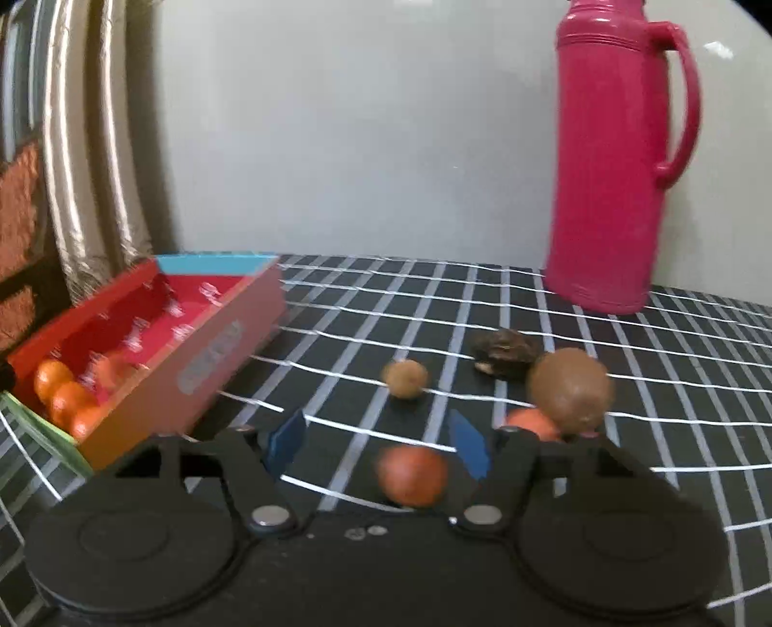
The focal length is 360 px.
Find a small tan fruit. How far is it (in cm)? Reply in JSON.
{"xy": [406, 380], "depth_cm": 22.4}
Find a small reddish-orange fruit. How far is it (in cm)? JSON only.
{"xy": [411, 476], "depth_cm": 15.2}
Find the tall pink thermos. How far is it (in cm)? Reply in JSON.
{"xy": [613, 159], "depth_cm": 25.3}
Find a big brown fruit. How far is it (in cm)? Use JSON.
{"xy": [570, 389], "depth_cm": 17.5}
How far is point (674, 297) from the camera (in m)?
0.342
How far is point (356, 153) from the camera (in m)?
0.446
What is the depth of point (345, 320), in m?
0.328
